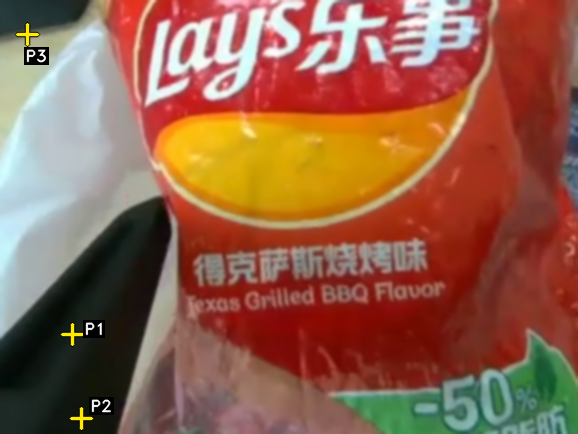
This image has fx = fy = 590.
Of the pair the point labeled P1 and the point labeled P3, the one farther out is the point labeled P3.
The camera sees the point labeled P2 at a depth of eighty-five millimetres.
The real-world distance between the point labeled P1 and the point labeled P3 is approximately four hundred thirty-six millimetres.
